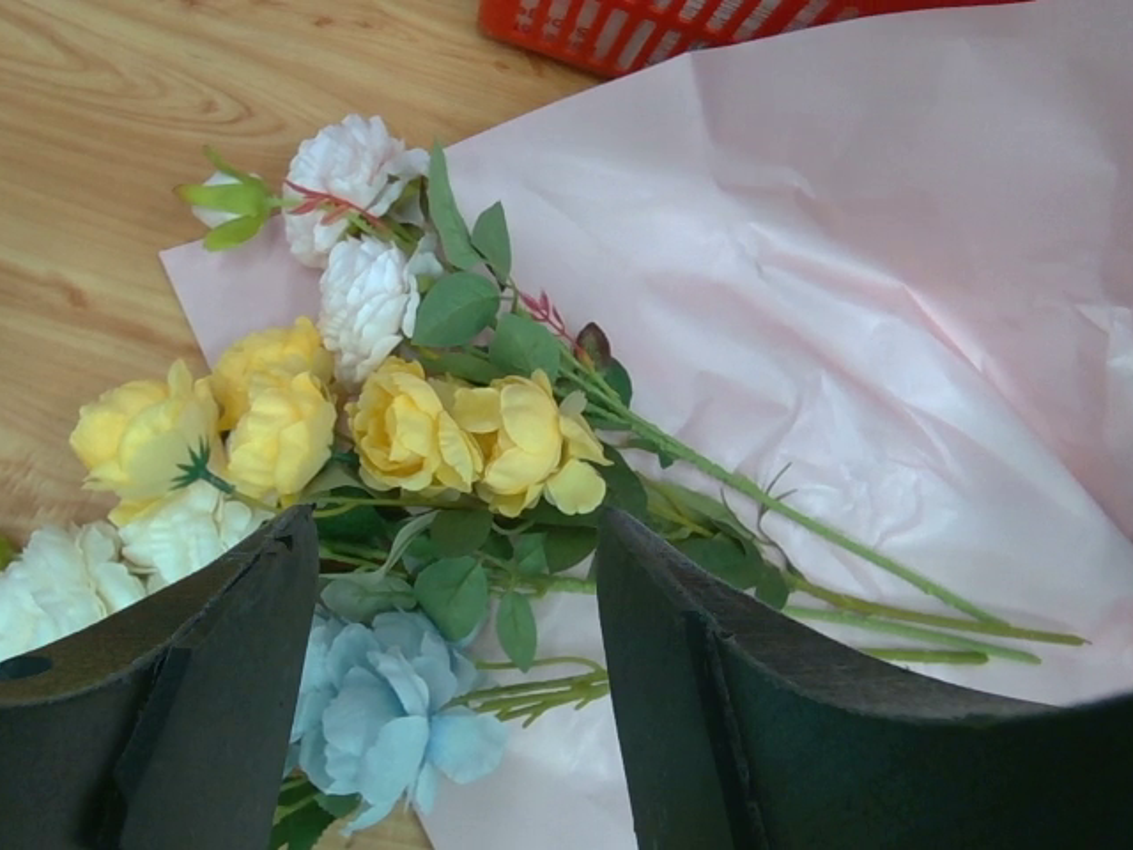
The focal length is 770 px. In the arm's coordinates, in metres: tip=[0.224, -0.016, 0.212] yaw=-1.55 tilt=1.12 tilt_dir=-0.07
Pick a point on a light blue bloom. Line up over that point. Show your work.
Light blue bloom: at (383, 739)
Going straight down, the gripper lands at: (369, 563)
Error right in the image ≈ 0.003 m
Error up in the image ≈ -0.059 m
Image right, in the arm's axes = (cos(yaw), sin(yaw)) = (cos(-1.55), sin(-1.55)) = (0.021, -1.000)
Image up, in the arm's axes = (-sin(yaw), cos(yaw)) = (1.000, 0.021)
Move = error right * image right + error up * image up = 0.003 * (0.021, -1.000) + (-0.059) * (1.000, 0.021) = (-0.059, -0.004) m
New position = tip + move = (0.224, -0.016) + (-0.059, -0.004) = (0.165, -0.020) m
Distance to move = sqrt((-0.059)^2 + (-0.004)^2) = 0.059 m
Lined up before the move (within 0.02 m)? 0.059 >= 0.02, so no
